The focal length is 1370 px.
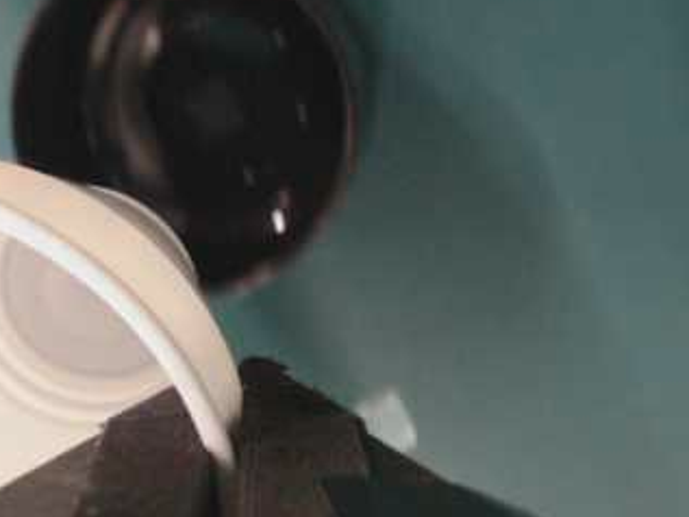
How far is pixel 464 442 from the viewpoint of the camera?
14.06 inches

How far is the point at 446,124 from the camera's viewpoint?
34.2 centimetres

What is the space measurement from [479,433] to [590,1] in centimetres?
11.2

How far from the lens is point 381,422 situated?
1.175ft

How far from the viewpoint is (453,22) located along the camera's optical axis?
1.104ft

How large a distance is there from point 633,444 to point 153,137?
0.14 meters

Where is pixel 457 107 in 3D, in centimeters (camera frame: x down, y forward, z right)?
(-3.7, 34.1, 2.8)

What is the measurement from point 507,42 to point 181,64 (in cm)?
7.8

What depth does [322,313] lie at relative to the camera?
0.35 m

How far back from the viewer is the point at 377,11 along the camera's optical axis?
1.109 ft

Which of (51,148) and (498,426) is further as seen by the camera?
(498,426)

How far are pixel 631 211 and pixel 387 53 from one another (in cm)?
7.1

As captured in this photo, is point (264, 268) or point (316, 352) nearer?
point (264, 268)

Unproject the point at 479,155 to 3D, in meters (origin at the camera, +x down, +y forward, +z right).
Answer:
(-0.025, 0.342, 0.033)

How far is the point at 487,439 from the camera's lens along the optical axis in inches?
14.04

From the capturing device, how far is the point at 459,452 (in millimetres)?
358

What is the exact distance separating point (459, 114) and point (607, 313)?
0.06 meters

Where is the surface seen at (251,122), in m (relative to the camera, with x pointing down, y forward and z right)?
(-0.033, 0.335, -0.023)

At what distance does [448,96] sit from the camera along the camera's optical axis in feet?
1.12
